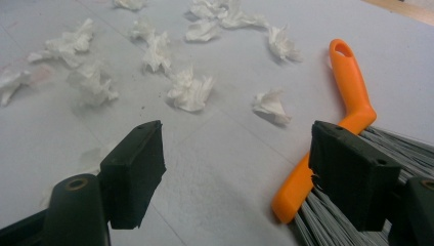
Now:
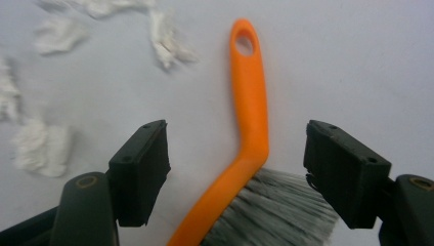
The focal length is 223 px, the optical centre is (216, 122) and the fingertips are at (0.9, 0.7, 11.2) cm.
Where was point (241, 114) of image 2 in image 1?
[344, 91]
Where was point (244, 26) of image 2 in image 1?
[340, 42]
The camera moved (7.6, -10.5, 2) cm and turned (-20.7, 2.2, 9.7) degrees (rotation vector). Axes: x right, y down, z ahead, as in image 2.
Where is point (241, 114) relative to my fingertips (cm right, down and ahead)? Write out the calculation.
Same point in image 1: (344, 91)
Lens distortion: small
Corrected for the turn = (344, 91) rotated by (20.7, -2.2, -9.7) degrees = (335, -22)
Parallax in y = -22 - 114 = -136 px
Pixels from centre = -22 - 122 = -144 px
Depth = (focal length * move down - pixels from centre * move ahead) / parallax = (223 * (-10.5) - (-144) * 2) / (-136) = (-2341.5 - (-288)) / (-136) = -2053.5 / (-136) = 15.1 cm
Right of the camera = (x - centre x) * depth / focal length = (241 - 216) * 15.1 / 223 = 1.7 cm
Down from the camera = (y - centre y) * depth / focal length = (114 - 122) * 15.1 / 223 = -0.5 cm
From the fingertips = (right, down, depth) - fingertips = (1.7, -0.5, 15.1) - (0.9, 0.7, 11.2) = (0.8, -1.2, 3.9) cm
Between the fingers? no
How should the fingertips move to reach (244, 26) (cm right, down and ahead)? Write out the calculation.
Same point in image 1: (340, 42)
Lens distortion: small
Corrected for the turn = (340, 42) rotated by (20.7, -2.2, -9.7) degrees = (332, -91)
Parallax in y = -91 - 26 = -117 px
Pixels from centre = -91 - 122 = -213 px
Depth = (focal length * move down - pixels from centre * move ahead) / parallax = (223 * (-10.5) - (-213) * 2) / (-117) = (-2341.5 - (-426)) / (-117) = -1915.5 / (-117) = 16.4 cm
Right of the camera = (x - centre x) * depth / focal length = (244 - 216) * 16.4 / 223 = 2.1 cm
Down from the camera = (y - centre y) * depth / focal length = (26 - 122) * 16.4 / 223 = -7.1 cm
From the fingertips = (right, down, depth) - fingertips = (2.1, -7.1, 16.4) - (0.9, 0.7, 11.2) = (1.2, -7.8, 5.2) cm
Between the fingers? no
